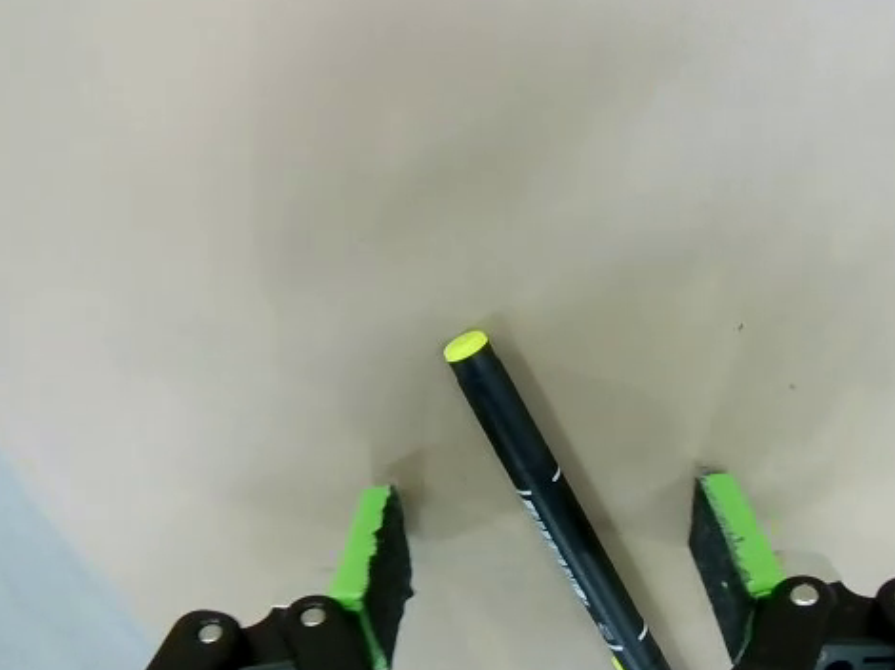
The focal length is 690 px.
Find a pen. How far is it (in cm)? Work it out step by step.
Position in the image: (549, 530)
Edge pixels: (551, 546), (591, 524)
Apparent size = sqrt((591 - 551)^2 + (546 - 524)^2) = 46 px
Actual size: about 1.0 cm
Depth = focal length * actual size / apparent size = 690 * 1.0 / 46 = 15.0 cm
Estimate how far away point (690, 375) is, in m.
0.138
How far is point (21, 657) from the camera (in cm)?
21.1
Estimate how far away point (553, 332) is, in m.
0.138
